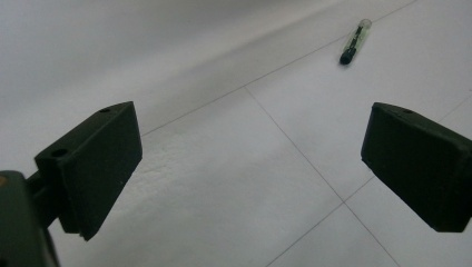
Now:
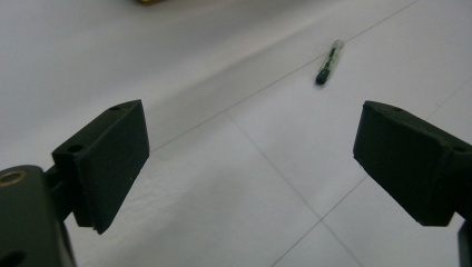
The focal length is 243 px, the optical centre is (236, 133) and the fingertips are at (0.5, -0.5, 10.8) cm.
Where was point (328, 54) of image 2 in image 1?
[354, 34]
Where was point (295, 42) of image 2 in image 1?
[319, 20]
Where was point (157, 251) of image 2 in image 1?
[170, 224]
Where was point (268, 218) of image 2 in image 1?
[288, 197]
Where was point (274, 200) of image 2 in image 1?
[294, 179]
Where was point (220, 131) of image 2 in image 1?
[239, 107]
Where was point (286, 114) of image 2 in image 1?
[308, 92]
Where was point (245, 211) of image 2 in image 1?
[263, 189]
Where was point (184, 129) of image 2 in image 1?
[200, 103]
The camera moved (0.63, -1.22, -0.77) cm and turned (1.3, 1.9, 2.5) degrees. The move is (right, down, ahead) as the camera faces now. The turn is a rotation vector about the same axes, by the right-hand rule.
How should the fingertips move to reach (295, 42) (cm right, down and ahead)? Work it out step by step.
Match in image 1: (319, 20)
Lens distortion: small
Without the rotation = (319, 20) rotated by (-1.3, -1.9, -2.5) degrees = (305, 25)
Parallax in y = 25 - 42 = -17 px
Pixels from centre = 25 - 133 = -108 px
Depth = (focal length * move down - pixels from centre * move ahead) / parallax = (243 * (-1.22) - (-108) * (-0.77)) / (-17) = (-296.46 - 83.16) / (-17) = -379.62 / (-17) = 22.3 cm
Right of the camera = (x - centre x) * depth / focal length = (295 - 236) * 22.3 / 243 = 5.4 cm
Down from the camera = (y - centre y) * depth / focal length = (42 - 133) * 22.3 / 243 = -8.4 cm
Offset = (right, down, depth) - fingertips = (5.4, -8.4, 22.3) - (0.5, -0.5, 10.8) = (4.9, -7.9, 11.5) cm
Would closing now pinch that exact spot? no
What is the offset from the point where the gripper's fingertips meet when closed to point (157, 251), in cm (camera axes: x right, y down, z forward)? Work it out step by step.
Match in image 1: (170, 224)
Lens distortion: small
Without the rotation = (170, 224) rotated by (-1.3, -1.9, -2.5) degrees = (165, 234)
Parallax in y = 234 - 251 = -17 px
Pixels from centre = 234 - 133 = 101 px
Depth = (focal length * move down - pixels from centre * move ahead) / parallax = (243 * (-1.22) - 101 * (-0.77)) / (-17) = (-296.46 - (-77.77)) / (-17) = -218.69 / (-17) = 12.9 cm
Right of the camera = (x - centre x) * depth / focal length = (157 - 236) * 12.9 / 243 = -4.2 cm
Down from the camera = (y - centre y) * depth / focal length = (251 - 133) * 12.9 / 243 = 6.3 cm
Offset = (right, down, depth) - fingertips = (-4.2, 6.3, 12.9) - (0.5, -0.5, 10.8) = (-4.7, 6.8, 2.1) cm
Would closing now pinch that exact spot? no
